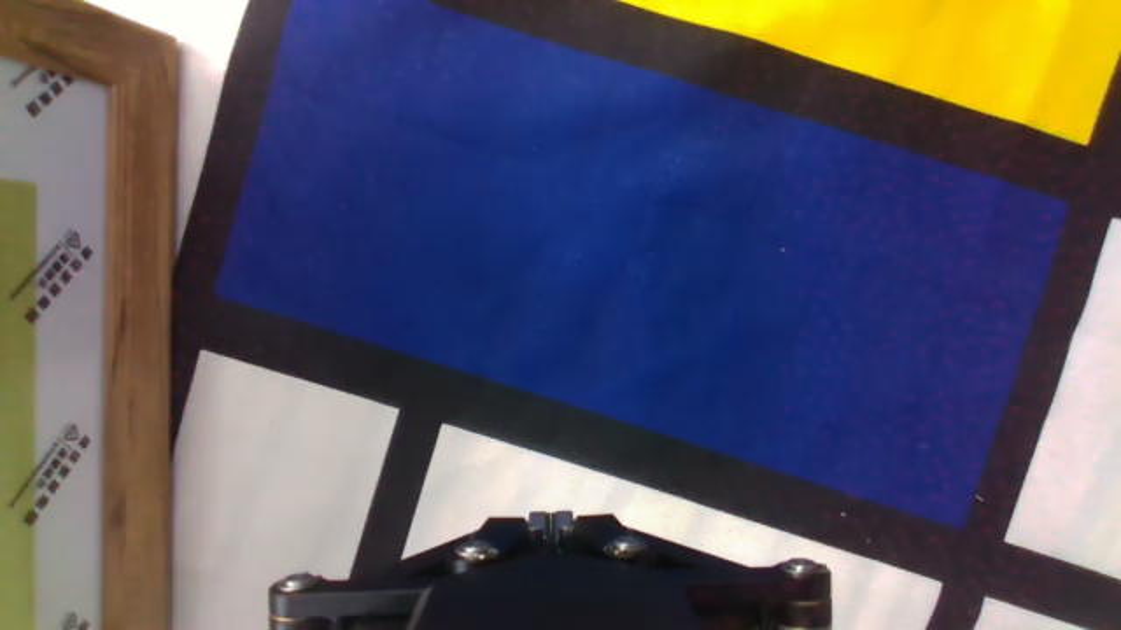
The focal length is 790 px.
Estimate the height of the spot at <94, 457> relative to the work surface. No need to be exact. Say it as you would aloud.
four centimetres

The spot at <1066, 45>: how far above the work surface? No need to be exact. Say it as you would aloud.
zero centimetres

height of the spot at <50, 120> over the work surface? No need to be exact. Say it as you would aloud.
six centimetres

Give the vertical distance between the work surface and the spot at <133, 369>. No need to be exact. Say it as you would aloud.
two centimetres

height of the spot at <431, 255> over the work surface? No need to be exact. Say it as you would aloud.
zero centimetres

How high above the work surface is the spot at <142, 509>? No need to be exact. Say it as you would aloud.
two centimetres

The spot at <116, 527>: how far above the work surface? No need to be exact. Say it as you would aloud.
three centimetres

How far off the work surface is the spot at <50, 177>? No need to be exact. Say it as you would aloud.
six centimetres

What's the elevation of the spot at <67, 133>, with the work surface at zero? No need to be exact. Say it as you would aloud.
five centimetres

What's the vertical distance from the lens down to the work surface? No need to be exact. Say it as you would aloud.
thirty-seven centimetres

